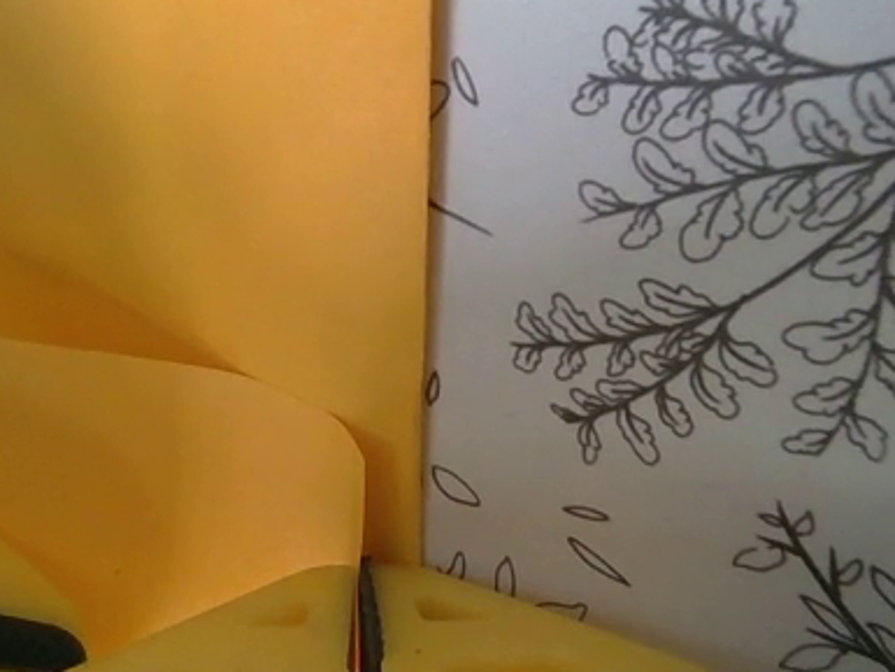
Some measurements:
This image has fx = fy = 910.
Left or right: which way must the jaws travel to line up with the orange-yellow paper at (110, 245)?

Left.

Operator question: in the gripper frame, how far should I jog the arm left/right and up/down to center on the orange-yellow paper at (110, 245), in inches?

Left: 1.1 inches / up: 1.2 inches.

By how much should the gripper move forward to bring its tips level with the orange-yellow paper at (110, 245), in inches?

0.9 inches.

